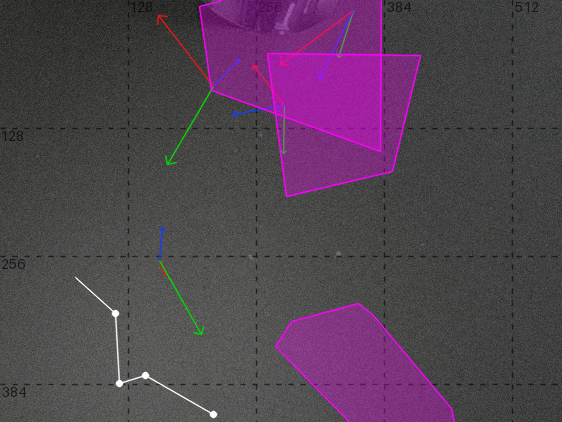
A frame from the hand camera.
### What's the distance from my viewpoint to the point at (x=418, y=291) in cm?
35.7 centimetres

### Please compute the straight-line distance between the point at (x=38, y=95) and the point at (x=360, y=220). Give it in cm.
15.6 centimetres

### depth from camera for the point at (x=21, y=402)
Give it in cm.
37.2 centimetres

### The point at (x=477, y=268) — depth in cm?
35.5 centimetres

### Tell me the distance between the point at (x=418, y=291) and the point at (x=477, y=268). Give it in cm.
2.8 centimetres

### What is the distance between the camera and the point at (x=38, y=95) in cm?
36.1 centimetres

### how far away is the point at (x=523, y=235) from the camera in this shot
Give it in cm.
35.3 centimetres

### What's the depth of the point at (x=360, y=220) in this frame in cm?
35.7 centimetres

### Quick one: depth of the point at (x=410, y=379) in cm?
36.1 centimetres

